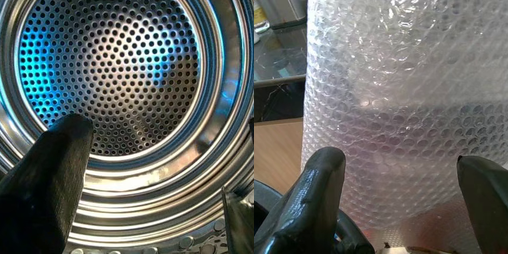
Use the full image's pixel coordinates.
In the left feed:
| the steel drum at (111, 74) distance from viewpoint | 44.3 centimeters |
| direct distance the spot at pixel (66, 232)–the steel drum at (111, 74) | 38.8 centimeters |
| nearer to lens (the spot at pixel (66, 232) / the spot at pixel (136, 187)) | the spot at pixel (66, 232) |
